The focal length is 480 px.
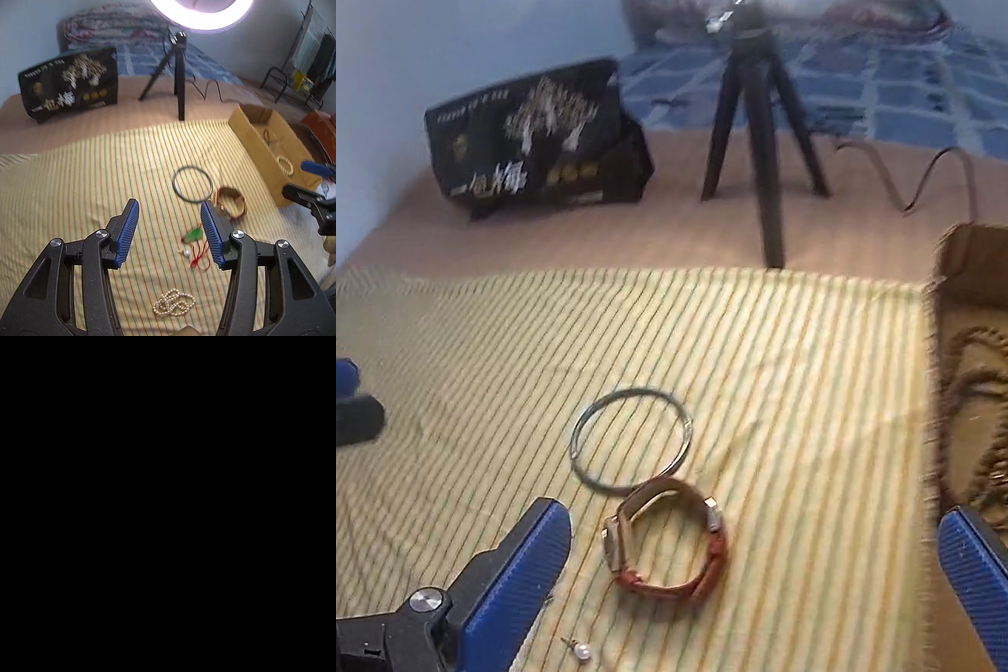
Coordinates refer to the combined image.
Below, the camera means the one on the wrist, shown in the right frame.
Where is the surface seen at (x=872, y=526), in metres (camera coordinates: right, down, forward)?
(0.093, 0.091, 0.198)

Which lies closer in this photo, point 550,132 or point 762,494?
point 762,494

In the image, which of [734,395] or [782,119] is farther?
[782,119]

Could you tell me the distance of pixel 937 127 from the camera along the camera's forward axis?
51.3 centimetres

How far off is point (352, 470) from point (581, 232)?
0.29m

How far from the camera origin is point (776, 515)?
21.4 centimetres

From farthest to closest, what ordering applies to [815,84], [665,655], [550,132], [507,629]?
[815,84], [550,132], [665,655], [507,629]

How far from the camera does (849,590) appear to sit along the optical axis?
0.18 metres

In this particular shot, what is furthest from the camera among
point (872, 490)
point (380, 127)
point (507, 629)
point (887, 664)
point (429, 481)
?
point (380, 127)

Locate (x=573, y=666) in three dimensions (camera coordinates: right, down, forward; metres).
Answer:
(-0.053, 0.153, 0.182)

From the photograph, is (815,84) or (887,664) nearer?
(887,664)

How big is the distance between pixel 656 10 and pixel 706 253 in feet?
2.99

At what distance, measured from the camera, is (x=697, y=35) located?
3.184ft

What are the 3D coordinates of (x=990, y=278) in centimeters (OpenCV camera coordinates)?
(20.3, -4.1, 25.6)

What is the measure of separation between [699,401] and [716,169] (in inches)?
9.23

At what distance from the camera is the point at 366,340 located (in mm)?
388

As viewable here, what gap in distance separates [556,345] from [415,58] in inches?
22.74

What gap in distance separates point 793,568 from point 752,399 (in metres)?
0.10

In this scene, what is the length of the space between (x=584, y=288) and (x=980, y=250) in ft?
0.93

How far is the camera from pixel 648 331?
0.32 metres

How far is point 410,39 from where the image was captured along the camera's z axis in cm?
53.0

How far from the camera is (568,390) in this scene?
11.66 inches

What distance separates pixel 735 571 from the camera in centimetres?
20.0
